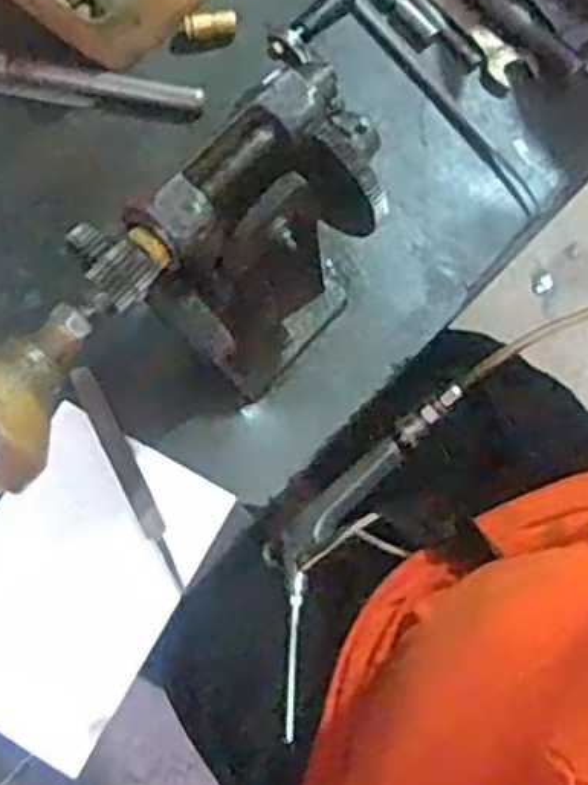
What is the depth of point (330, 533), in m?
0.615
